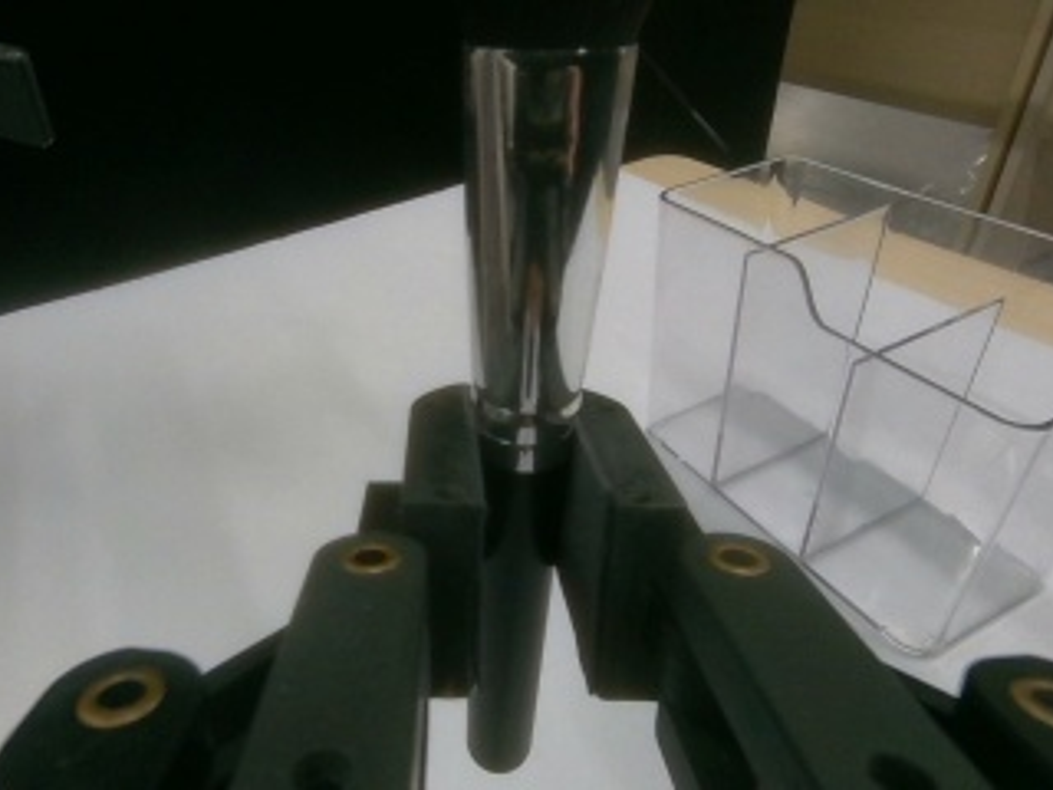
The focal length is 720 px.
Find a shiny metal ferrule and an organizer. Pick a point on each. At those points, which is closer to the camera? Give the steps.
Shiny metal ferrule: pixel (547, 93), depth ≈ 5.6 cm
Organizer: pixel (847, 409), depth ≈ 19.3 cm
Compare the depths: 5.6 < 19.3
Closer to the camera: shiny metal ferrule
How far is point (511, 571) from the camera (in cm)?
9.0
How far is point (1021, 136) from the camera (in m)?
1.418
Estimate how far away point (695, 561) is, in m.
0.066
